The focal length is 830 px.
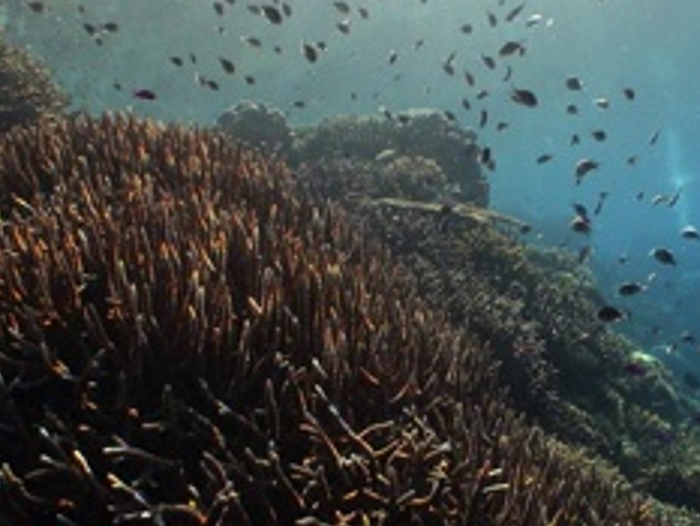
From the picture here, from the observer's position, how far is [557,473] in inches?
189

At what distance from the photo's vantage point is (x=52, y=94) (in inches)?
441

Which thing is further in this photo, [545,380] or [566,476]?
[545,380]

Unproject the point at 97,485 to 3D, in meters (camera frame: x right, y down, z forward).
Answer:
(-0.83, 0.77, 3.09)

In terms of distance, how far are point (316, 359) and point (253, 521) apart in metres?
0.89

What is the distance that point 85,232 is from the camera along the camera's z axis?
13.9ft

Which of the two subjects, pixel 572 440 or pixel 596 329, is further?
pixel 596 329

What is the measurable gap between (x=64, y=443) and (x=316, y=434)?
88 centimetres

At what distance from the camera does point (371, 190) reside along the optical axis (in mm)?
12505

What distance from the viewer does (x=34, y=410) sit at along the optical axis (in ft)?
11.6

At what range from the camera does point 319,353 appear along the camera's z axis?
3967mm

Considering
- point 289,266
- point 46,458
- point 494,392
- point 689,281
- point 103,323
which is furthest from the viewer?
point 689,281

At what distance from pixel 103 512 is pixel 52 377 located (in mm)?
688

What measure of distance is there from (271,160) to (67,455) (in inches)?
217

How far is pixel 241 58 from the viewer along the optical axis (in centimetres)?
4605

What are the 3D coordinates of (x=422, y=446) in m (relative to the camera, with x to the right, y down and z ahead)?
(0.32, 0.78, 3.53)

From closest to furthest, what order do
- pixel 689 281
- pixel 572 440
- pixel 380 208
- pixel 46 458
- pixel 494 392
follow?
pixel 46 458, pixel 494 392, pixel 572 440, pixel 380 208, pixel 689 281

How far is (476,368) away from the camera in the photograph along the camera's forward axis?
5.92 m

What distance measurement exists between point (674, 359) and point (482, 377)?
988 inches

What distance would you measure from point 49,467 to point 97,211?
71.9 inches

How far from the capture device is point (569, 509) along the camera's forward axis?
4231 millimetres

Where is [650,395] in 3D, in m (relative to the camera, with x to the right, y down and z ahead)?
(4.60, 2.03, 12.01)

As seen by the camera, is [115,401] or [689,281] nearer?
[115,401]
